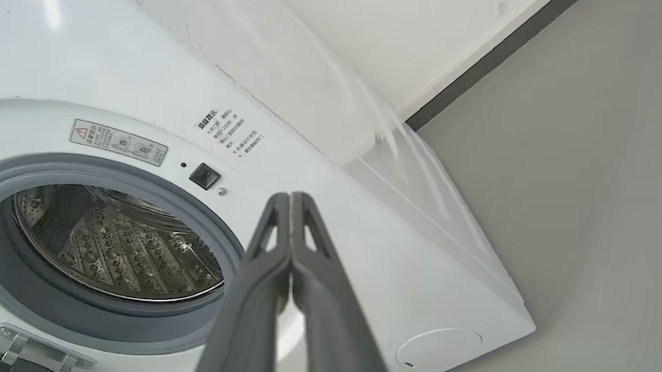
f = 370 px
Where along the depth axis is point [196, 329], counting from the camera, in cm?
49.7 cm.
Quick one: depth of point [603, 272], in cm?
51.7 cm.
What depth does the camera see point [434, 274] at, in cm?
42.4 cm.
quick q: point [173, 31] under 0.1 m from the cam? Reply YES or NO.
NO.
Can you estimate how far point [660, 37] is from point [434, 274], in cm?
59.7 cm.
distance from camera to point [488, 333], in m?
0.509 m.
